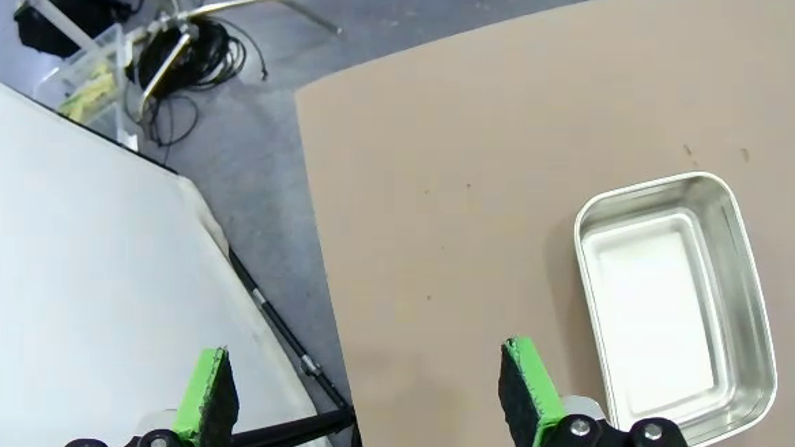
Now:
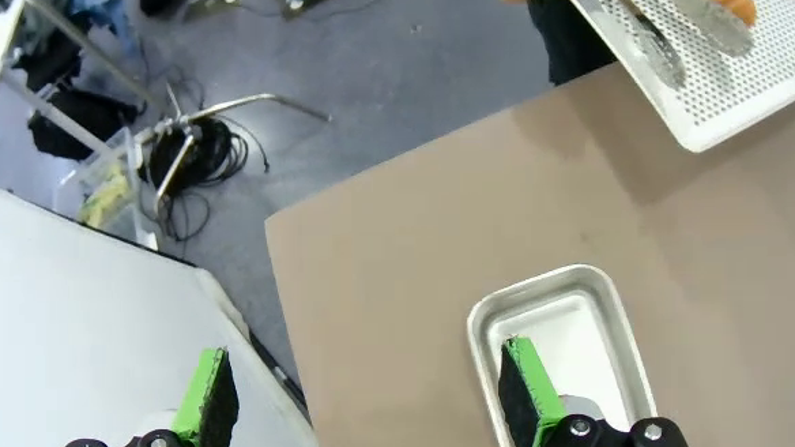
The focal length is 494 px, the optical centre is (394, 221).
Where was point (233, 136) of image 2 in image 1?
[231, 40]
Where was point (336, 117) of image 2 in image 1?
[346, 30]
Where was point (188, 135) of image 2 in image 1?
[184, 34]
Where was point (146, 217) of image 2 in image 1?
[129, 118]
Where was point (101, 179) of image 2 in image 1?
[85, 77]
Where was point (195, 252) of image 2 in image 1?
[177, 159]
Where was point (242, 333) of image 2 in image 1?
[222, 249]
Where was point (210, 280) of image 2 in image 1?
[191, 189]
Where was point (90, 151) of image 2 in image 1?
[77, 48]
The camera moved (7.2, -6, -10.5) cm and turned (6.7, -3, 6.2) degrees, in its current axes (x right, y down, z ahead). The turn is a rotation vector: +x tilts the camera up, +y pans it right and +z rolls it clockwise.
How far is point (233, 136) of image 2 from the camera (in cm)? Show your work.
In image 1: (231, 40)
Lens distortion: too large to triangulate
Depth: about 179.7 cm
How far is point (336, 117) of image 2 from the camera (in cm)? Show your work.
In image 1: (346, 30)
Lens distortion: too large to triangulate
Depth: about 168.5 cm
